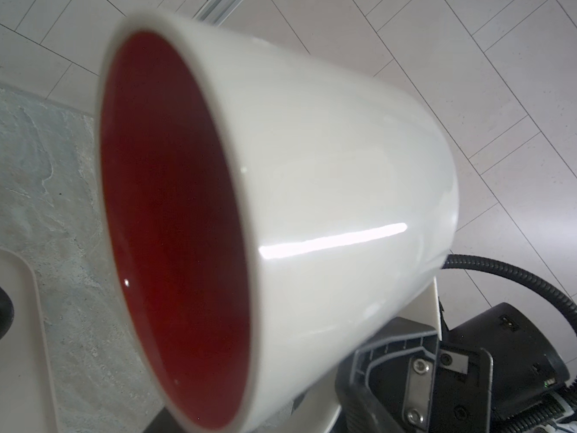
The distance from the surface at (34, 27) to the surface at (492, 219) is 34 inches.
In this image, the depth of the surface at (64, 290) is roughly 13 inches.
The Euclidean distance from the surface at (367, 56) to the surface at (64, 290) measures 25 inches.
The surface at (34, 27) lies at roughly 17 inches from the camera.
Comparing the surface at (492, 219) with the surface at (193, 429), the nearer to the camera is the surface at (193, 429).
